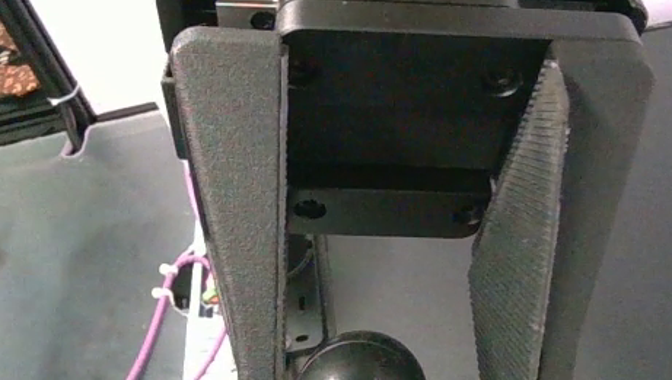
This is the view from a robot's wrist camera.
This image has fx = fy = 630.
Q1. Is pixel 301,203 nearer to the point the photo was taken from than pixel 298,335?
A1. yes

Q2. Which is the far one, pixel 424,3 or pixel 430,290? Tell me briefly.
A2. Pixel 430,290 is the farther one.

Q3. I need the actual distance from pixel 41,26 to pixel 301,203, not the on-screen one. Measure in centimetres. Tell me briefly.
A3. Best guess: 68.3 centimeters.

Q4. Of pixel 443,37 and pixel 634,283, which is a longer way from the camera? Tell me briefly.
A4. Pixel 634,283, it's more distant.

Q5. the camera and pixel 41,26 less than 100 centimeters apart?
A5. yes

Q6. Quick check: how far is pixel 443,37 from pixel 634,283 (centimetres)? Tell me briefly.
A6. 45.5 centimeters

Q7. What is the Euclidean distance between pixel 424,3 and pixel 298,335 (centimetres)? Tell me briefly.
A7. They're about 42.8 centimeters apart.

